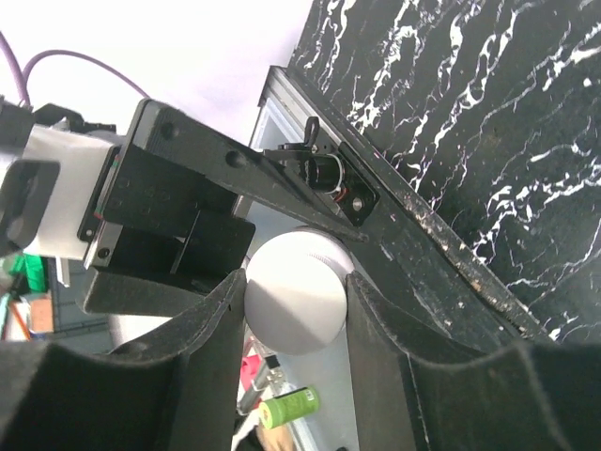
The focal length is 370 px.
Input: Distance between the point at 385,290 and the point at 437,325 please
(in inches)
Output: The distance is about 3.7 inches.
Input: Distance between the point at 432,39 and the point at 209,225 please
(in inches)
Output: The distance is about 15.8 inches.
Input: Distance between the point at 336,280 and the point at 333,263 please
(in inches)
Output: The distance is about 0.5 inches.
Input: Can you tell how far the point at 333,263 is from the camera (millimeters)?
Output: Roughly 147 millimeters from the viewpoint.
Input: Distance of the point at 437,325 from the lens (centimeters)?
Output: It's roughly 47.9 centimeters from the lens.
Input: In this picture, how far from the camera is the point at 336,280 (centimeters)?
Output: Depth: 13.5 centimeters.
